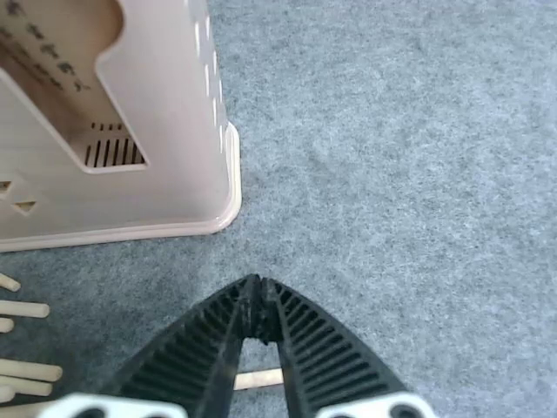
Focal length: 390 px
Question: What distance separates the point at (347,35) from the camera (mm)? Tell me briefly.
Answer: Somewhere near 260 millimetres.

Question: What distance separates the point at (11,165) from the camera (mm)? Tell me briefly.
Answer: Somewhere near 132 millimetres.

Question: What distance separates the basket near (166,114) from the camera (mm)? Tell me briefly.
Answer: Somewhere near 119 millimetres.

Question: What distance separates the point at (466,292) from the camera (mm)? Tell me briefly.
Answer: Somewhere near 175 millimetres.

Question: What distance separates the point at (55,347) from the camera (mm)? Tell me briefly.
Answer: Somewhere near 163 millimetres.

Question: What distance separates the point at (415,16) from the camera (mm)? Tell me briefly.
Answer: Somewhere near 270 millimetres.

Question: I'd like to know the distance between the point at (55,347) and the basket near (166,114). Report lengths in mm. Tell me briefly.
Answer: About 114 millimetres apart.

